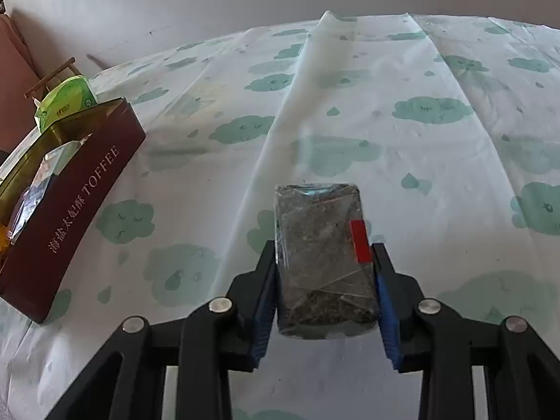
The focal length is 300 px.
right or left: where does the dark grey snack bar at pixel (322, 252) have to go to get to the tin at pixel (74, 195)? Left
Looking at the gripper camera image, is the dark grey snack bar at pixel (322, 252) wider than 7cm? No
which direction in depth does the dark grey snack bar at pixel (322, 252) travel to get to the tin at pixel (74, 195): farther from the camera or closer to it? Farther
